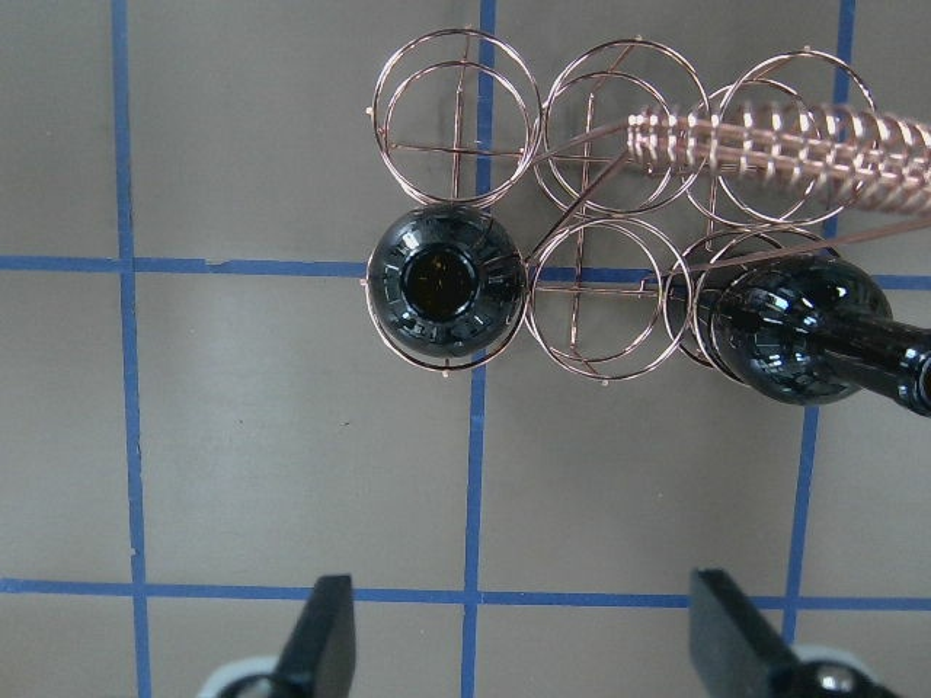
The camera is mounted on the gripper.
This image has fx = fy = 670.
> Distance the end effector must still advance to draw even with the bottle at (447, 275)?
0.06m.
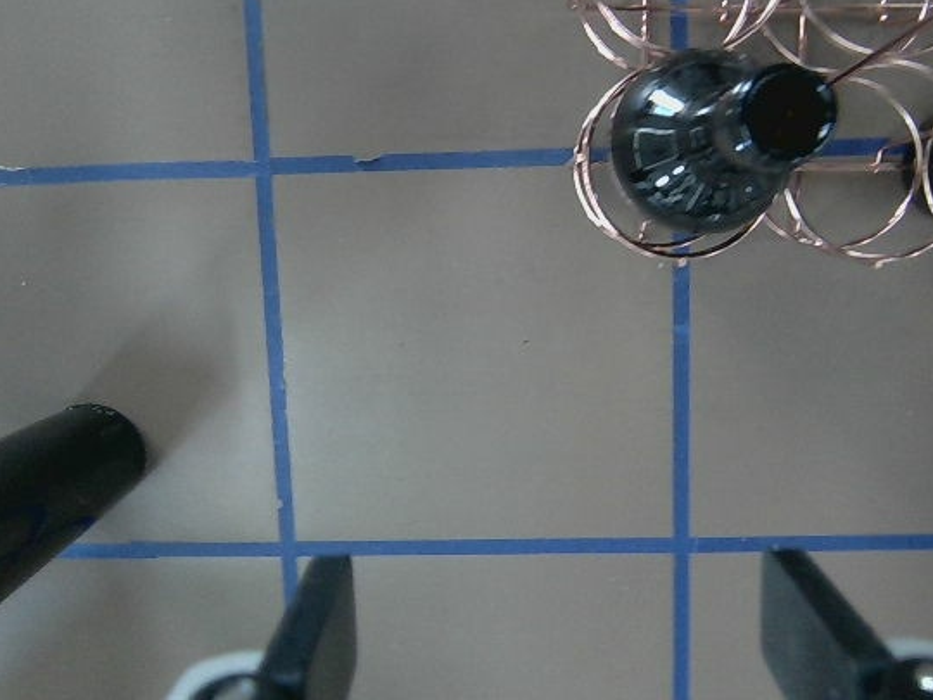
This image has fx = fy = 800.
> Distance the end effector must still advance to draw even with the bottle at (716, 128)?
0.08m.
